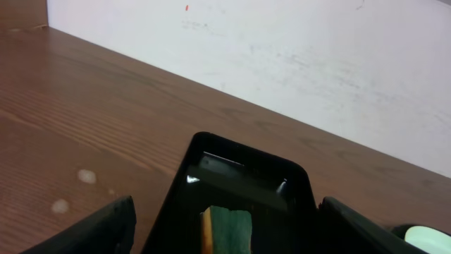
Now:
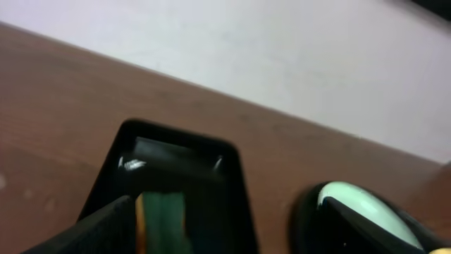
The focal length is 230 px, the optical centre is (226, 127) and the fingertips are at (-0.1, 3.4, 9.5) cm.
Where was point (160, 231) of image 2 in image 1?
[228, 248]
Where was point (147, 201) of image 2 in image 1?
[215, 215]
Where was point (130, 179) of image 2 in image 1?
[197, 192]
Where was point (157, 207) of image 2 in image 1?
[225, 223]
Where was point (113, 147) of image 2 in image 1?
[185, 158]
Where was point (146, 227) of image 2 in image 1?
[214, 242]
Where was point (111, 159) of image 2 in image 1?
[182, 170]
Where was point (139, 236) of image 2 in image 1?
[207, 250]
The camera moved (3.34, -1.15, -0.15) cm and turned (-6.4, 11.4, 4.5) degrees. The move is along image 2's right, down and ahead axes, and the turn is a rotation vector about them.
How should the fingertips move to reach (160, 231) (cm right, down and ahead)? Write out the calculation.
Same point in image 1: (228, 248)
Lens distortion: small
Corrected for the turn = (228, 248) rotated by (6.4, -11.4, -4.5) degrees = (191, 220)
Shift in x = 191 - 160 = 31 px
Pixels from centre = 191 - 226 = -35 px
Depth = (focal length × move right - pixels from centre × move ahead) / shift = (230 × 3.34 - (-35) × (-0.15)) / 31 = (768.2 - 5.25) / 31 = 762.95 / 31 = 24.6 cm
Right of the camera ≈ -7.2 cm
Down from the camera ≈ 11.3 cm
Offset = (right, down, depth) - fingertips = (-7.2, 11.3, 24.6) - (-0.1, 3.4, 9.5) = (-7.1, 7.9, 15.1) cm
Between the fingers? no
